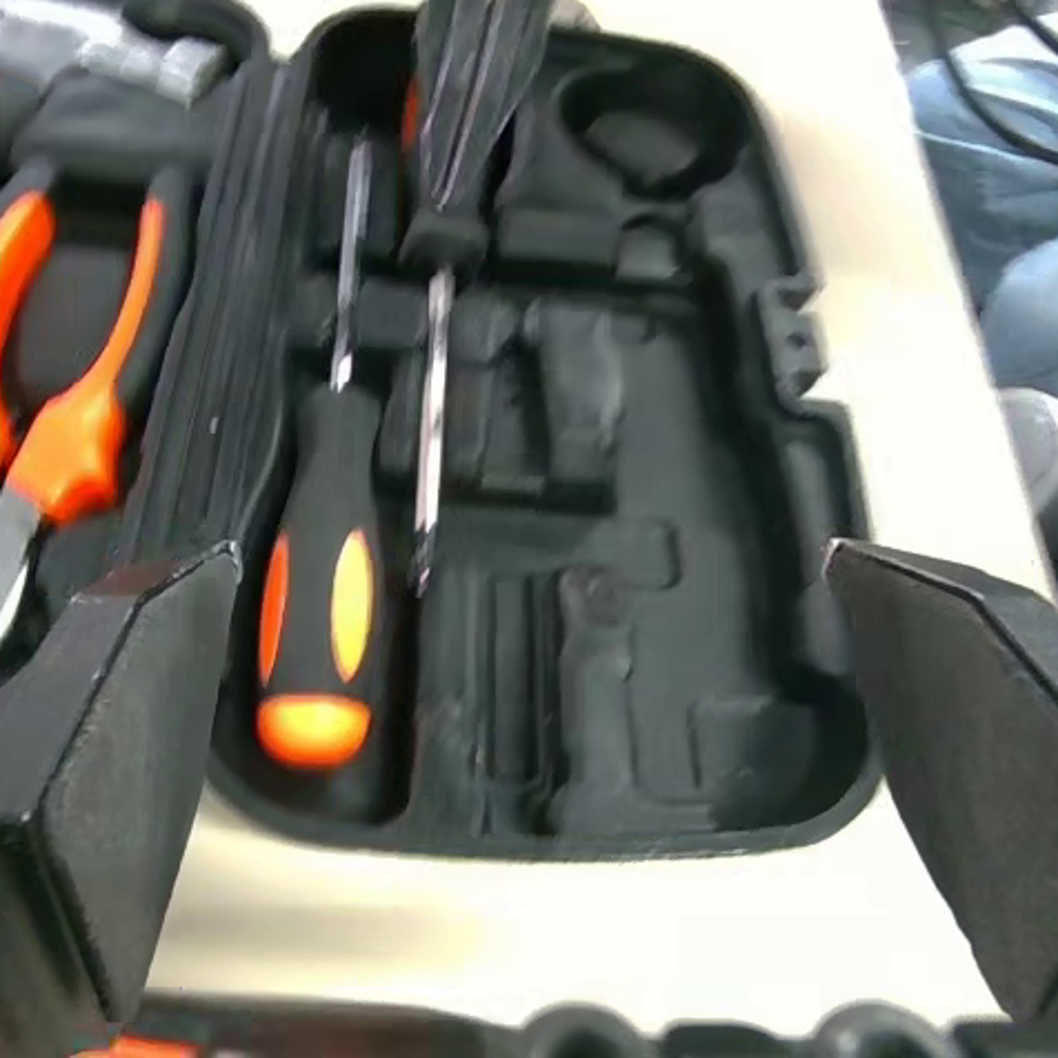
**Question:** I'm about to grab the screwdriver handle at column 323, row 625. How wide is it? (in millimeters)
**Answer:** 23 mm.

